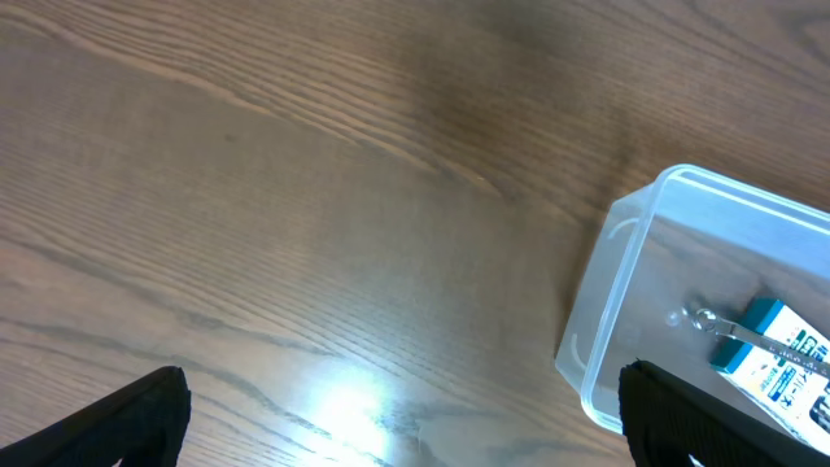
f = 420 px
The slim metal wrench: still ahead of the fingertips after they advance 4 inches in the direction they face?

yes

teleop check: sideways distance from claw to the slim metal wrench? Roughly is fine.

Close to 10 inches to the right.

